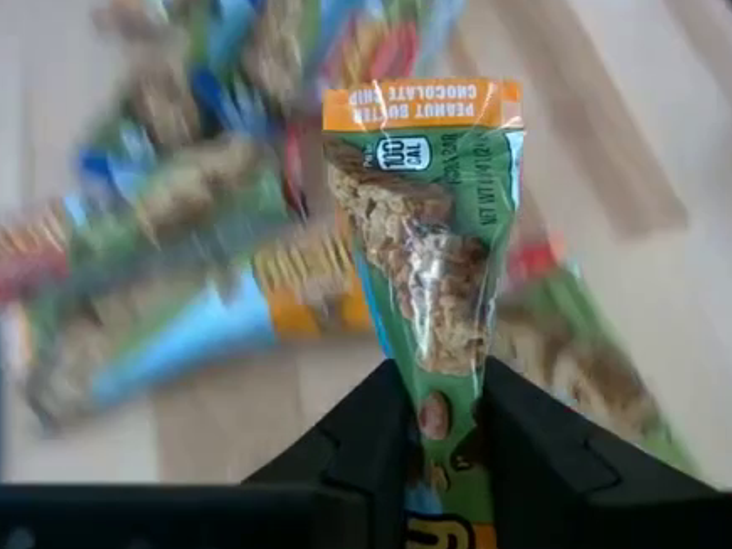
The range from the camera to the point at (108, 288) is 17 cm.
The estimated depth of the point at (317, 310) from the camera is 16 cm.
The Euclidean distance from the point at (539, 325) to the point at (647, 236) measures 5 cm.
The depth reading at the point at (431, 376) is 9 cm.
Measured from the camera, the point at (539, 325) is 15 cm away.
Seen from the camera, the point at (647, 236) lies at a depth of 17 cm.
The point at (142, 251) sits 17 cm from the camera.
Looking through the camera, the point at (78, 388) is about 16 cm away.
